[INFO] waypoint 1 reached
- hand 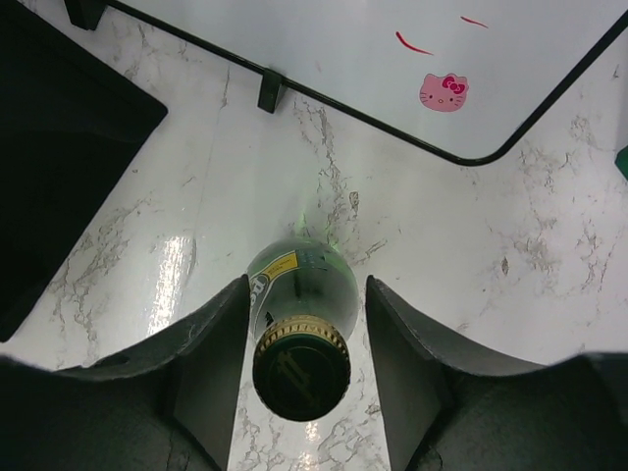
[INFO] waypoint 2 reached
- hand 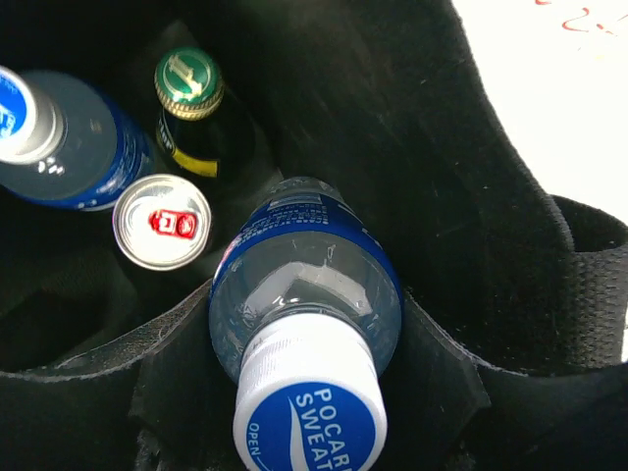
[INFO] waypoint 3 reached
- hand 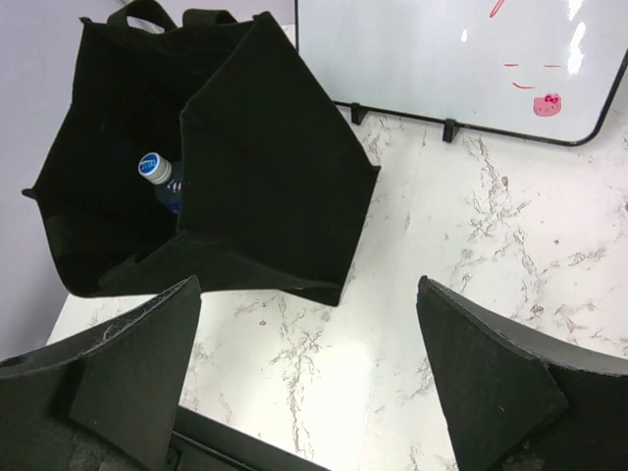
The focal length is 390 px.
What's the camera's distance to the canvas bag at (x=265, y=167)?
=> ~37.6 cm
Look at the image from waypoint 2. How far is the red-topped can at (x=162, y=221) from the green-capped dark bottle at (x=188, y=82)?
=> ~8.0 cm
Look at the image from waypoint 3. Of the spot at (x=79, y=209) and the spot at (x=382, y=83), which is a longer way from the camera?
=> the spot at (x=382, y=83)
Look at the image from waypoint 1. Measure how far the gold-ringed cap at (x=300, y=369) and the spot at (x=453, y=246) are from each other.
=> ~22.4 cm
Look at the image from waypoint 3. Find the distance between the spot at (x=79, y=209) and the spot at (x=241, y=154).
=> ~17.0 cm
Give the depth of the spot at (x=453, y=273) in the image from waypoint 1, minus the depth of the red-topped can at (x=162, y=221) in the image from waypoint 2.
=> 8.8 cm
